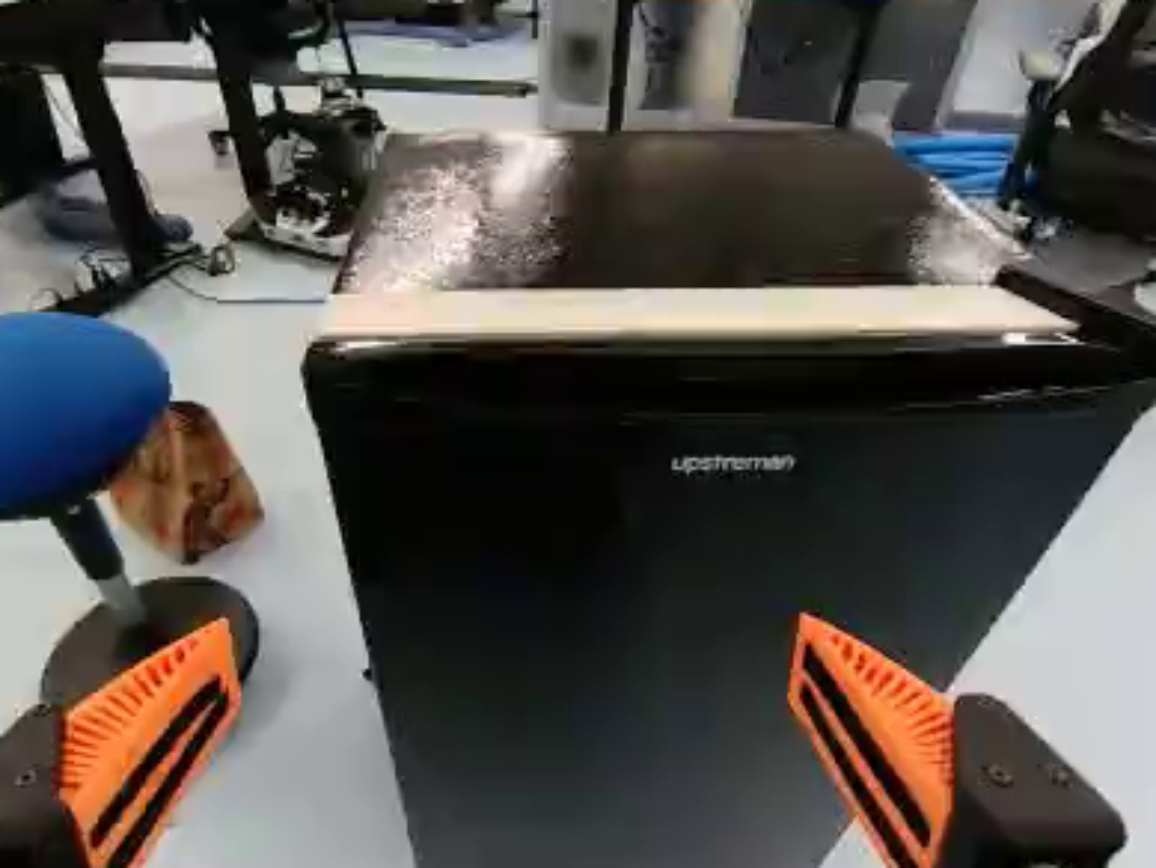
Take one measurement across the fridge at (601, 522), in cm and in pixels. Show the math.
True size ≈ 45.4 cm
Endpoints: (341, 529), (1075, 510)
Size in the image = sqrt((1075 - 341)^2 + (529 - 510)^2) = 734 px
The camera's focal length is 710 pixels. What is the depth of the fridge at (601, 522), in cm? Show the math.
Distance from the camera = focal length * true size / size in the image = 710 * 45.4 / 734 = 43.9 cm
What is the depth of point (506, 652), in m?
0.512
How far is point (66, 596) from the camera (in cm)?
127.4
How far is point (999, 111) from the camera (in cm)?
275.7
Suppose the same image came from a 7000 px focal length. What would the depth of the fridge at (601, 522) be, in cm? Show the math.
Distance from the camera = focal length * true size / size in the image = 7000 * 45.4 / 734 = 433.0 cm
